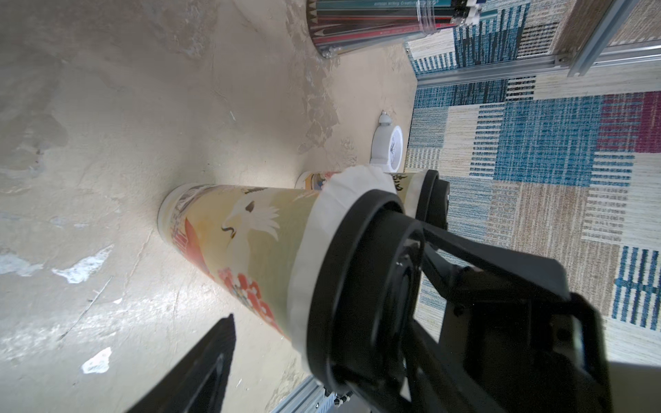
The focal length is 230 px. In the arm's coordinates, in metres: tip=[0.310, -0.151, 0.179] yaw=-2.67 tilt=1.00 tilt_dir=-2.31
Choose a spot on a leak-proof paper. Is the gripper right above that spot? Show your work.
Leak-proof paper: pixel (307, 283)
Going straight down, the gripper lands at: (248, 295)
Offset right in the picture ≈ -0.006 m (measured in the arm's xy plane; from this camera angle, the point appears right of the landing spot)
Offset up in the picture ≈ 0.022 m
Picture right, in the arm's axes = (cos(yaw), sin(yaw)) = (cos(-2.67), sin(-2.67)) = (-0.891, -0.454)
Picture up, in the arm's axes = (-sin(yaw), cos(yaw)) = (0.454, -0.891)
Move = offset right * picture right + offset up * picture up = -0.006 * (-0.891, -0.454) + 0.022 * (0.454, -0.891) = (0.015, -0.017) m
Target = tip + move = (0.310, -0.151) + (0.015, -0.017) = (0.325, -0.168) m
Distance to move = sqrt(0.015^2 + (-0.017)^2) = 0.023 m
Lined up (within 0.02 m)? 0.023 >= 0.02, so no
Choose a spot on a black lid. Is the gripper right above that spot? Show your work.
Black lid: pixel (343, 267)
Going straight down, the gripper lands at: (248, 295)
Offset right in the picture ≈ 0.000 m
Offset up in the picture ≈ 0.028 m
Picture right, in the arm's axes = (cos(yaw), sin(yaw)) = (cos(-2.67), sin(-2.67)) = (-0.891, -0.454)
Picture up, in the arm's axes = (-sin(yaw), cos(yaw)) = (0.454, -0.891)
Move = offset right * picture right + offset up * picture up = 0.000 * (-0.891, -0.454) + 0.028 * (0.454, -0.891) = (0.013, -0.025) m
Target = tip + move = (0.310, -0.151) + (0.013, -0.025) = (0.323, -0.176) m
Distance to move = sqrt(0.013^2 + (-0.025)^2) = 0.028 m
Lined up (within 0.02 m)? 0.028 >= 0.02, so no
